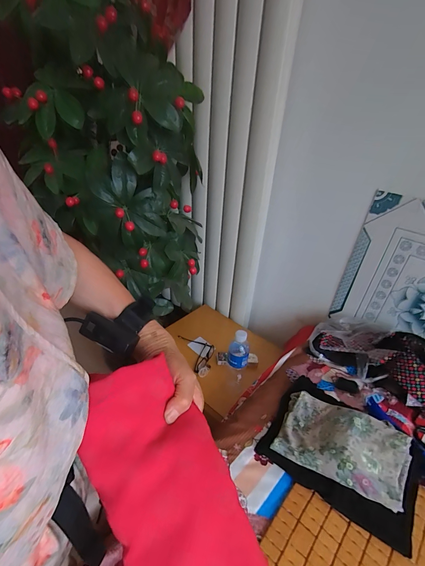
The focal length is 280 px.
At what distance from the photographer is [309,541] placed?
0.449 meters

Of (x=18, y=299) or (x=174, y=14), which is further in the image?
(x=174, y=14)

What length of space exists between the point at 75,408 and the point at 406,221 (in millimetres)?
812

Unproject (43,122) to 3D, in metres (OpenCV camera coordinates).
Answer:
(-0.454, -0.419, 0.777)

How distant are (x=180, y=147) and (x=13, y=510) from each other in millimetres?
909

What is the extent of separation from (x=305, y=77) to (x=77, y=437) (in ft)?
2.771

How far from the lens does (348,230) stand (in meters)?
0.873

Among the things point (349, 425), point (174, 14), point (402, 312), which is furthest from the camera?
point (174, 14)

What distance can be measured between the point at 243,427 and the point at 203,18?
3.588 feet

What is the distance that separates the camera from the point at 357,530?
470 mm

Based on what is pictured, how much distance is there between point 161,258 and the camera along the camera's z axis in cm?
92.6

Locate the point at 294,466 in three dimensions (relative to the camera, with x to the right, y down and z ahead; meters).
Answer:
(0.164, 0.377, 0.538)

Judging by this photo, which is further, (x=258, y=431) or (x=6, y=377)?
(x=258, y=431)

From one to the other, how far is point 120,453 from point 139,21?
97.7cm

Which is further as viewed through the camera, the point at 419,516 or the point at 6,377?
the point at 419,516

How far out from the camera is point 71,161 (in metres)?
0.858

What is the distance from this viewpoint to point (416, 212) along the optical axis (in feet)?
2.323

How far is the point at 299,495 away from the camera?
1.657ft

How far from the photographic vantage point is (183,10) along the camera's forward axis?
86.4cm

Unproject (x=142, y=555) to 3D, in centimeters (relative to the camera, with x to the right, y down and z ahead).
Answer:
(-6.9, 26.7, 24.4)

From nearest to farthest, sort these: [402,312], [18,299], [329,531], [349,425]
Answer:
[18,299]
[329,531]
[349,425]
[402,312]

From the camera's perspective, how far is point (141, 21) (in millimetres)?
776

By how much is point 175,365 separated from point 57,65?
855 mm
